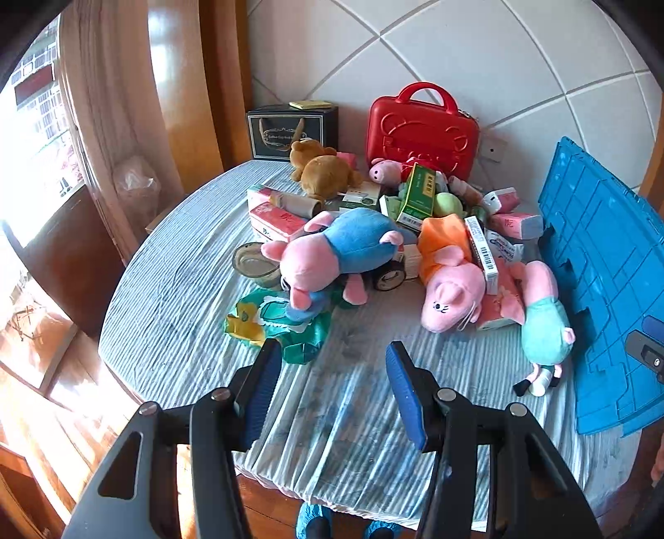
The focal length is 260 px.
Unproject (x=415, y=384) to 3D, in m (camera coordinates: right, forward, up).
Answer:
(0.029, 0.081, -0.037)

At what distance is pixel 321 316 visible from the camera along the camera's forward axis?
1.175 ft

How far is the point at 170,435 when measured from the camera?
5.8cm

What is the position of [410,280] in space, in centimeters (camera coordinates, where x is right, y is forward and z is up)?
(13.8, 43.4, 0.0)

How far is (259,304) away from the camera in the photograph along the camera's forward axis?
381mm

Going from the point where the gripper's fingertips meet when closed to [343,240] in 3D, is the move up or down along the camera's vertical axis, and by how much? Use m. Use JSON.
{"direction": "up", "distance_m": 0.088}

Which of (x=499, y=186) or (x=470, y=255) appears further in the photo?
(x=499, y=186)

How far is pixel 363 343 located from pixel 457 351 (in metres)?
0.149

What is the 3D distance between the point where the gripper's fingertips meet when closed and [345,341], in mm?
239

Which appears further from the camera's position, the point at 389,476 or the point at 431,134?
the point at 431,134

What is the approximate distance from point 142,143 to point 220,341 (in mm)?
1393

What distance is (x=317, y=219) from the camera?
0.366 m

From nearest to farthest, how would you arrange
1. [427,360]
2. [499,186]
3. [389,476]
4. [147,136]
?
[389,476] → [427,360] → [499,186] → [147,136]

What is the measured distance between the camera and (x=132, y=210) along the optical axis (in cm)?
104.4

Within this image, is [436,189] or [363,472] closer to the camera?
[363,472]

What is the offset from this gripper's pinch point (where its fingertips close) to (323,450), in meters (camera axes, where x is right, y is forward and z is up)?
(-0.011, 0.132, -0.173)

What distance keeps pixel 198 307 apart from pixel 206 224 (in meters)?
0.244

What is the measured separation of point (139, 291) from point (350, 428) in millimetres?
471

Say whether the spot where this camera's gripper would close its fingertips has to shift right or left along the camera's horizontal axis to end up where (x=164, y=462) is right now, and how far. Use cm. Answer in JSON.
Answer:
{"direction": "left", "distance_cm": 4.8}

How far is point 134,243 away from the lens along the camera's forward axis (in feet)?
3.833

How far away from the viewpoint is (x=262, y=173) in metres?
0.708

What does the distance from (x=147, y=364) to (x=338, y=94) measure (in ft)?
2.842

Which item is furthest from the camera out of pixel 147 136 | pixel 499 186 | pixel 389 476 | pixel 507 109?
pixel 147 136

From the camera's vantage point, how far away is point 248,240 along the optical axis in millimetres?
505

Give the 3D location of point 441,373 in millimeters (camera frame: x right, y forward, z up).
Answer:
(157, 326, -134)

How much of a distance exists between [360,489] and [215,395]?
0.274m

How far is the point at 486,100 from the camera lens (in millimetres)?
502
